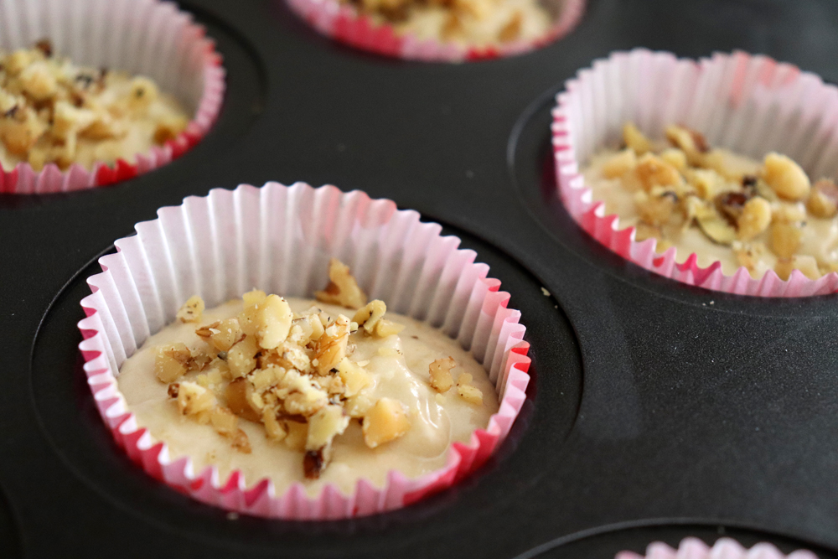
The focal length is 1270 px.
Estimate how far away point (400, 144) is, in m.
0.224
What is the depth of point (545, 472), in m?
0.174
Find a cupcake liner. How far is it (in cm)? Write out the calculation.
Location: (297, 266)
Edge pixels: (82, 300), (521, 337)
Size in pixels = √((521 − 82)² + (337 − 300)²) = 441 px
Physical size ≈ 6.9 cm
Distance = focal length × physical size / size in pixels = 1270 × 6.9 / 441 = 19.9 cm
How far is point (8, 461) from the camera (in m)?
0.169
